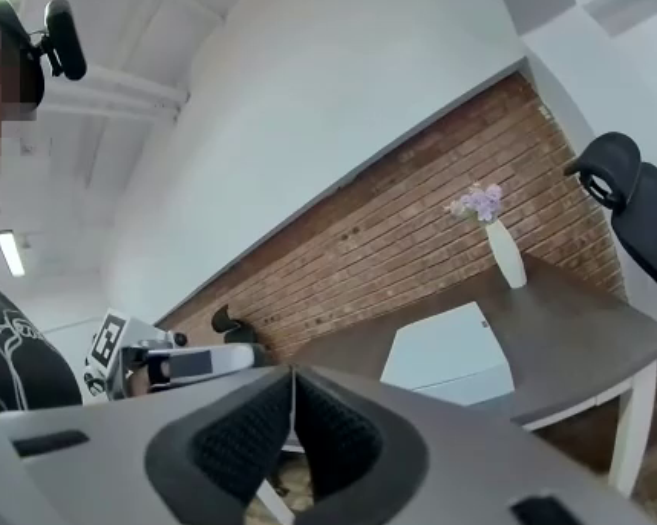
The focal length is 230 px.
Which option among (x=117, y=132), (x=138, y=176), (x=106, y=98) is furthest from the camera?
(x=138, y=176)

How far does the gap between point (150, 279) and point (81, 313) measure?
2.52 metres

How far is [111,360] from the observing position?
0.518 feet

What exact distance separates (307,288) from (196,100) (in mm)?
1655

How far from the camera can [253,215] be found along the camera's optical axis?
1.29 metres

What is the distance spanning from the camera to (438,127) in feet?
3.08

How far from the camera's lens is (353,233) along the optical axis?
3.946 feet

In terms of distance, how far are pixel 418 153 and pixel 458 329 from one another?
32.58 inches

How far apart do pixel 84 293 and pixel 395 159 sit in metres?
5.08

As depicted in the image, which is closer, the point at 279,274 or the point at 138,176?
the point at 279,274

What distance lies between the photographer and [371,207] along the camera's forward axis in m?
1.14

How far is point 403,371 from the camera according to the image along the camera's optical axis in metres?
0.47

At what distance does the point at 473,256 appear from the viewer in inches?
38.41

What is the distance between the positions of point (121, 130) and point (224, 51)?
1.34m

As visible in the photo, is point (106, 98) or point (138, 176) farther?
point (138, 176)

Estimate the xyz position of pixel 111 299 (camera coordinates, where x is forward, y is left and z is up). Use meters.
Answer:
(3.026, 3.831, -0.705)

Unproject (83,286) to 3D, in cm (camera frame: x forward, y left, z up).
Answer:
(278.6, 436.2, -49.6)

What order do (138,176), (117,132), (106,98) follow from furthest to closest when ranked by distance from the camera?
(138,176) > (117,132) > (106,98)

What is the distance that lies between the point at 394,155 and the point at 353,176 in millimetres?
225

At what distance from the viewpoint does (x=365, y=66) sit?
0.88 meters

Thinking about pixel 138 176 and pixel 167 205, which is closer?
pixel 167 205

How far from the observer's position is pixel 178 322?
2161mm

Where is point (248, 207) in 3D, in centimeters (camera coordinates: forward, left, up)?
(129.6, 47.0, 33.1)
